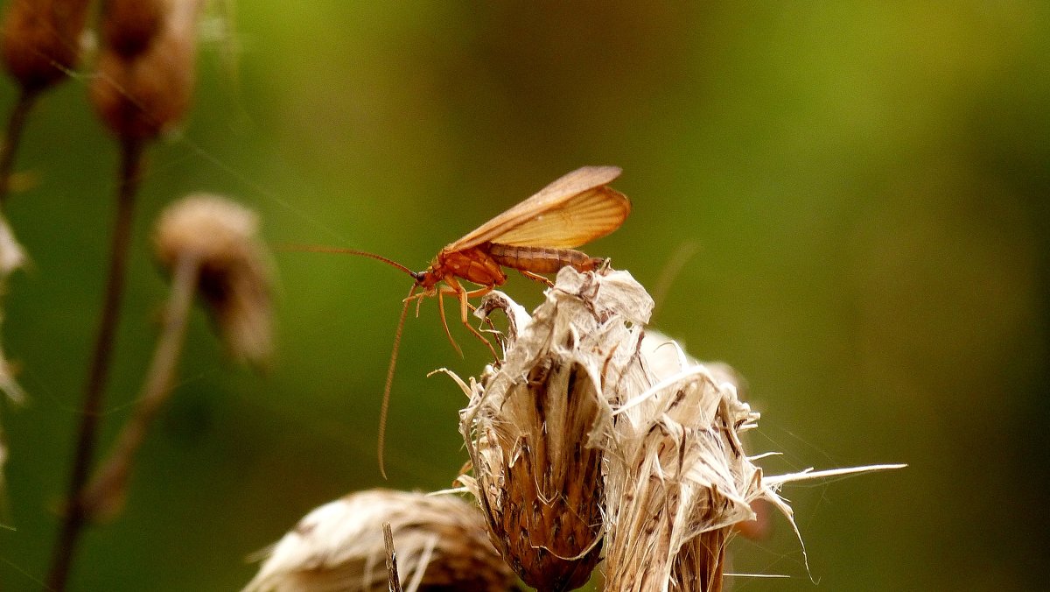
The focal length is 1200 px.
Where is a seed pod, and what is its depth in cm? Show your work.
Pixel: (224, 267)
Edges: (188, 198), (268, 357)
Size in pixels = √((268 − 188)² + (357 − 198)²) = 178 px
True size ≈ 2.0 cm
Distance from the camera = focal length × true size ÷ size in pixels = 1200 × 2.0 ÷ 178 = 13.5 cm
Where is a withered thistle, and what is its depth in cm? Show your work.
Pixel: (235, 305)
Edges: (103, 519), (241, 207)
Size in pixels = √((241 − 103)² + (519 − 207)²) = 341 px
True size ≈ 3.6 cm
Distance from the camera = focal length × true size ÷ size in pixels = 1200 × 3.6 ÷ 341 = 12.7 cm
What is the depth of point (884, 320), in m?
0.186
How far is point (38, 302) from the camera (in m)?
0.129
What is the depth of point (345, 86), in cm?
17.4
